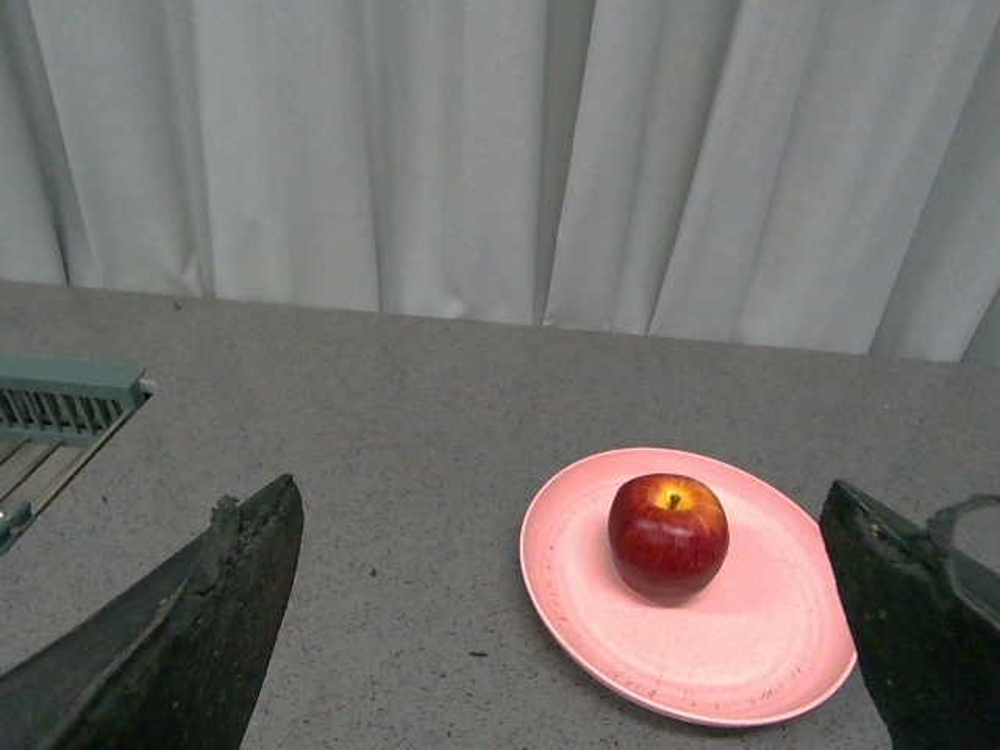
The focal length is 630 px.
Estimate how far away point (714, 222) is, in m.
0.66
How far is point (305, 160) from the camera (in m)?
0.67
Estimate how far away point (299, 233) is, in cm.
71.7
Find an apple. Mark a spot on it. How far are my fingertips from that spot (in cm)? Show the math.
Where the fingertips would meet: at (562, 497), depth ~ 10.2 cm
Apple: at (667, 527), depth ~ 38.6 cm
Forward = object depth - fingertip depth = 38.6 - 10.2 = 28.4 cm
Right of the fingertips ~ 9.4 cm
Down from the fingertips ~ 7.0 cm
Straight-line distance = sqrt(forward**2 + right**2 + down**2) = sqrt(28.4**2 + 9.4**2 + 7.0**2) = 30.7 cm
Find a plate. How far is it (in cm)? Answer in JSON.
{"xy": [752, 652], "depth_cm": 39.4}
